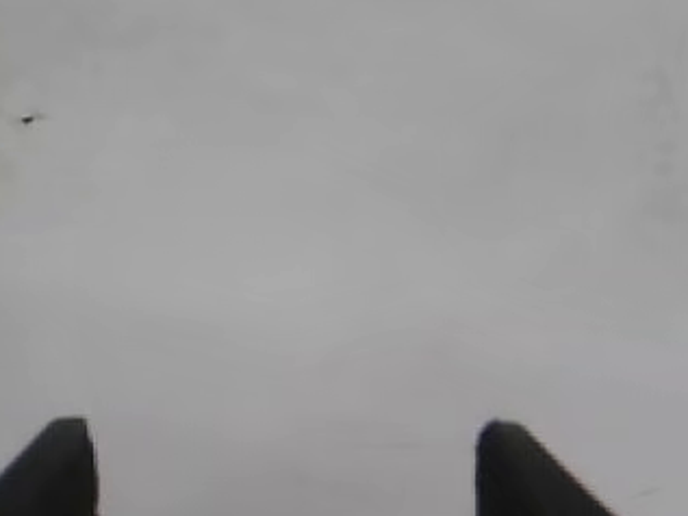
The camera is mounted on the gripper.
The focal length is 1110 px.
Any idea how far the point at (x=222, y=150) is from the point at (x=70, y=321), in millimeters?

96 mm

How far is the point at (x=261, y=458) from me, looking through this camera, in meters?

Around 0.357 m.

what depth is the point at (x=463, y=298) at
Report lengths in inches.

Depth: 15.7 in.

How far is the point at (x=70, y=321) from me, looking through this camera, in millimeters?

Maybe 387 mm.

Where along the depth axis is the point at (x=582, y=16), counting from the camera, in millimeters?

I'd estimate 495 mm.

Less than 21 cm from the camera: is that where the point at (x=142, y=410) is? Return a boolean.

false

